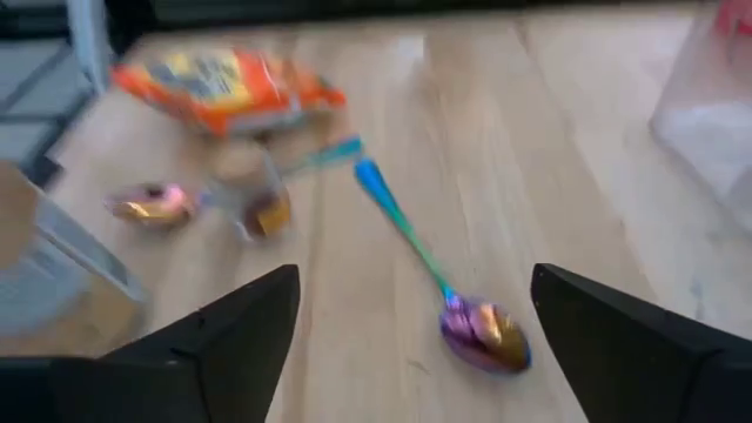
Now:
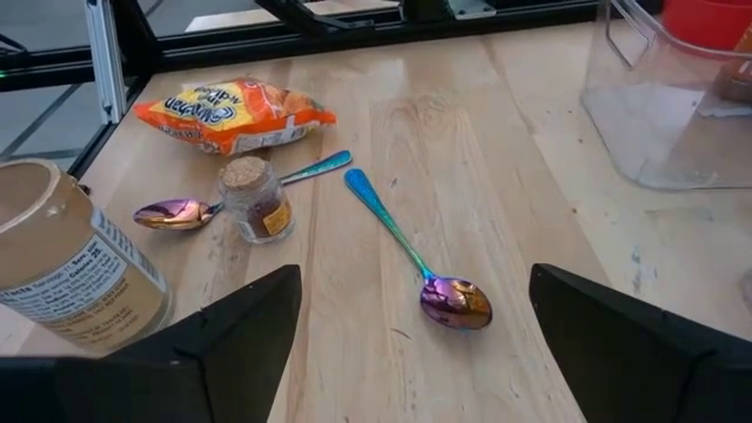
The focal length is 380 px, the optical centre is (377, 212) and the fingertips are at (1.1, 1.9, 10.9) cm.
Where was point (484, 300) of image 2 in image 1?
[521, 336]
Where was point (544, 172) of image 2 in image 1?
[587, 178]
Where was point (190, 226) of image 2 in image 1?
[175, 220]
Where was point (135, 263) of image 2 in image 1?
[97, 267]
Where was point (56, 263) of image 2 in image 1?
out of view
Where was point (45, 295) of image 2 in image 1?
out of view
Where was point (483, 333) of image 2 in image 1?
[518, 380]
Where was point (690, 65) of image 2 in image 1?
out of view
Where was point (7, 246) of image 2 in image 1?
out of view
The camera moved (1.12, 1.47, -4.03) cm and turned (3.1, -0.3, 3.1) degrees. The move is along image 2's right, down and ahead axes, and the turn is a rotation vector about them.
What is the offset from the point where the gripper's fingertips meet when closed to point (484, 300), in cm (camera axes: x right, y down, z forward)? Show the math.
Same point in image 1: (521, 336)
Lens distortion: small
Without the rotation = (521, 336) rotated by (-3.1, 0.3, -3.1) degrees = (533, 351)
Parallax in y = 351 − 300 = 51 px
Pixels from centre = 351 − 212 = 139 px
Depth = (focal length × move down − pixels from centre × move ahead) / parallax = (380 × 1.47 − 139 × (-4.03)) / 51 = (558.6 − (-560.17)) / 51 = 1118.77 / 51 = 21.9 cm
Right of the camera = (x − centre x) × depth / focal length = (484 − 377) × 21.9 / 380 = 6.2 cm
Down from the camera = (y − centre y) × depth / focal length = (300 − 212) × 21.9 / 380 = 5.1 cm
From the fingertips = (right, down, depth) − fingertips = (6.2, 5.1, 21.9) − (1.1, 1.9, 10.9) = (5.1, 3.2, 11.0) cm
If I closed now, would that point be between the fingertips? no
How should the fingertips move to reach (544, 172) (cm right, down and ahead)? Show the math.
Same point in image 1: (587, 178)
Lens distortion: small
Without the rotation = (587, 178) rotated by (-3.1, 0.3, -3.1) degrees = (587, 187)
Parallax in x = 587 − 544 = 43 px
Pixels from centre = 587 − 377 = 210 px
Depth = (focal length × move right − pixels from centre × move ahead) / parallax = (380 × 1.12 − 210 × (-4.03)) / 43 = (425.6 − (-846.3)) / 43 = 1271.9 / 43 = 29.6 cm
Right of the camera = (x − centre x) × depth / focal length = (544 − 377) × 29.6 / 380 = 13.0 cm
Down from the camera = (y − centre y) × depth / focal length = (172 − 212) × 29.6 / 380 = -3.1 cm
From the fingertips = (right, down, depth) − fingertips = (13.0, -3.1, 29.6) − (1.1, 1.9, 10.9) = (11.9, -5.0, 18.7) cm
If I closed now, would that point be between the fingertips? no
